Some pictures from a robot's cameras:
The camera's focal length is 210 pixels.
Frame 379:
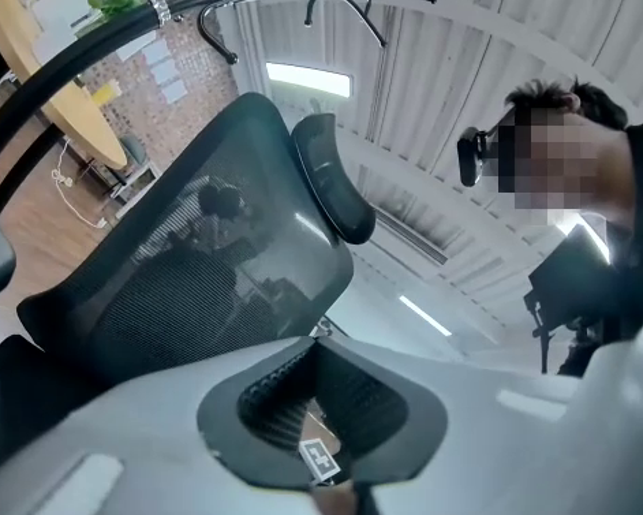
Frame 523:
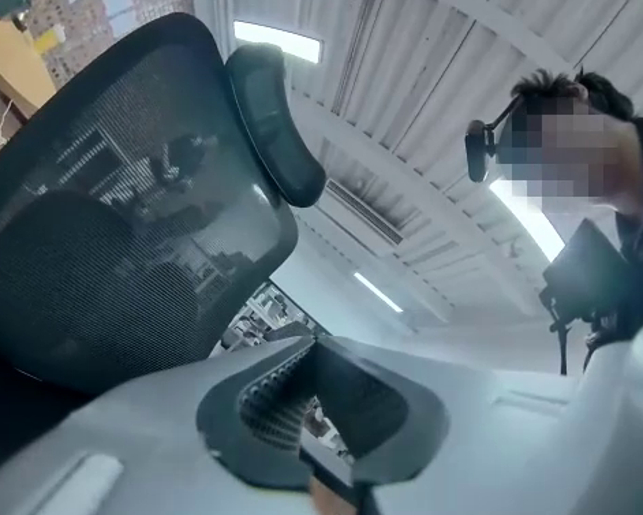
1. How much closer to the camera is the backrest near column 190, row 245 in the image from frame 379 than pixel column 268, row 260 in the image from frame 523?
0.21 m
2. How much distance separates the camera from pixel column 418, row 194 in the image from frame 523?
2.08 m
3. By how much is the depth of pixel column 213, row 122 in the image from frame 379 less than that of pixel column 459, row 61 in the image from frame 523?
0.76 m
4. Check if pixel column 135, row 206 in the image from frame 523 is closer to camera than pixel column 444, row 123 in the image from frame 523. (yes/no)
Yes
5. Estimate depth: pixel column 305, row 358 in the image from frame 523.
0.10 m
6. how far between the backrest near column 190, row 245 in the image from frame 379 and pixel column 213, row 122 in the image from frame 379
0.19 m
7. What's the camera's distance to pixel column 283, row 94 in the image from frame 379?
2.39 m
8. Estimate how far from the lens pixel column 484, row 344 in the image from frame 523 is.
2.45 m
